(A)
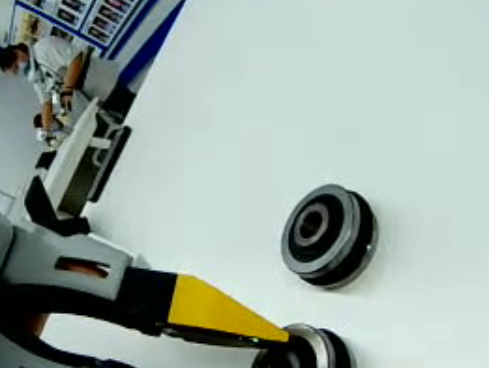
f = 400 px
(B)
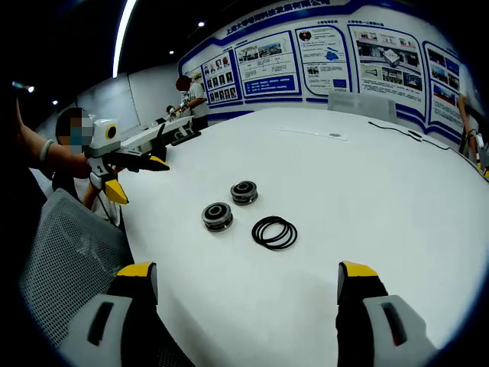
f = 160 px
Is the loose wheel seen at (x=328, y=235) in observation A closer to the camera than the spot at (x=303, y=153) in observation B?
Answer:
Yes
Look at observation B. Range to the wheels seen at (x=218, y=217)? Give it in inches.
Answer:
Roughly 8.1 inches
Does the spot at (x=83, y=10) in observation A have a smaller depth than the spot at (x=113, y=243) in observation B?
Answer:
No
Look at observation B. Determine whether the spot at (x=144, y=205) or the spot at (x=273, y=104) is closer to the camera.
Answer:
The spot at (x=144, y=205)
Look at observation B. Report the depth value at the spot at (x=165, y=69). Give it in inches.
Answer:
Roughly 121.0 inches
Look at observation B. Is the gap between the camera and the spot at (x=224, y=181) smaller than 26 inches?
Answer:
Yes
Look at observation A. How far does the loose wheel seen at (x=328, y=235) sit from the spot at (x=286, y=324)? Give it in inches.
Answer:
Roughly 2.0 inches
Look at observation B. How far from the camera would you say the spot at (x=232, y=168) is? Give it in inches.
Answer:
Roughly 14.2 inches
